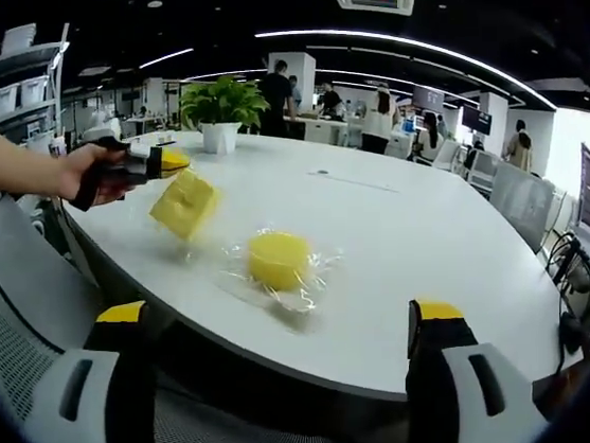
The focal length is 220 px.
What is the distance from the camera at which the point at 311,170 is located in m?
0.72

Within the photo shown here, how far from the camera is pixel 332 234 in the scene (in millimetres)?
381

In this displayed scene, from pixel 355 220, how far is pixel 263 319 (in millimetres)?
281

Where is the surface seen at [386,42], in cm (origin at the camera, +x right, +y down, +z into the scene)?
(202.5, -370.5, 329.8)

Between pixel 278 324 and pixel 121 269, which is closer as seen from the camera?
pixel 278 324

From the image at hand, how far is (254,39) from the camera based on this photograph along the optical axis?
375.0 cm

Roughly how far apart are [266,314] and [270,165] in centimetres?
57.8

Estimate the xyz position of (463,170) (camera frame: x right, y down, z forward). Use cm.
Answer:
(239.0, -66.9, 242.6)

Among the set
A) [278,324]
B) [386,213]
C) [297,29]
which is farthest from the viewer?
[297,29]

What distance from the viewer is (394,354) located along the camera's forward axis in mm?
185

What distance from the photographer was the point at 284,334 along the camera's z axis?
208 mm

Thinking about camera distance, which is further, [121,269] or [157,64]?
[157,64]

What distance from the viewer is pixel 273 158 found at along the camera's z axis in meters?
0.82

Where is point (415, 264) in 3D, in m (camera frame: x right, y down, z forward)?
(0.194, 0.071, 0.318)

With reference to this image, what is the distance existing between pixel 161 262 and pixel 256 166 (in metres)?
0.50

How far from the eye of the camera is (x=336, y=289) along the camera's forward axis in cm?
27.0

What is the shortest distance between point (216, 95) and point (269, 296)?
756mm

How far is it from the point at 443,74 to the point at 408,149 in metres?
3.85

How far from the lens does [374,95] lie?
235.4 cm

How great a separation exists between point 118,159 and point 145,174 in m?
0.05

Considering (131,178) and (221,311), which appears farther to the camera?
(131,178)

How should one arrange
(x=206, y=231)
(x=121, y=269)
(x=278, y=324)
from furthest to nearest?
(x=206, y=231) > (x=121, y=269) > (x=278, y=324)

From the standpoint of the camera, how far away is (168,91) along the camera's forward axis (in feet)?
15.29
